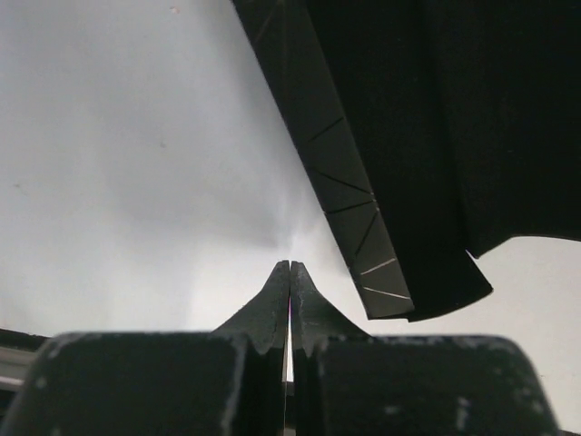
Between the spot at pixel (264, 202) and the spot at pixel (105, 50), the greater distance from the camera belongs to the spot at pixel (264, 202).
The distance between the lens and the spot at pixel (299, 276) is 12.4 centimeters.
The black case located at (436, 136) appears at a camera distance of 13.5 centimeters.
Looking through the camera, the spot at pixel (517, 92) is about 12.7 centimeters away.
